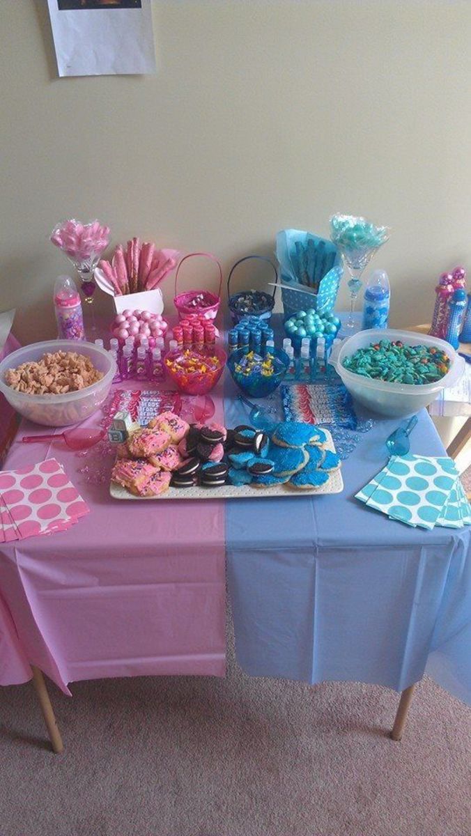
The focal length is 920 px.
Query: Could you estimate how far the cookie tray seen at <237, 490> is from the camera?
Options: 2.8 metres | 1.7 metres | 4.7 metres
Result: 1.7 metres
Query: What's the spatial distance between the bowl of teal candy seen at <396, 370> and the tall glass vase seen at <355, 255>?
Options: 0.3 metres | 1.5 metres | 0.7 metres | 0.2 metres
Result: 0.3 metres
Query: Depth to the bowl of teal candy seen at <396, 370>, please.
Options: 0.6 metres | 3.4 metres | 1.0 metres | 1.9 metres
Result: 1.9 metres
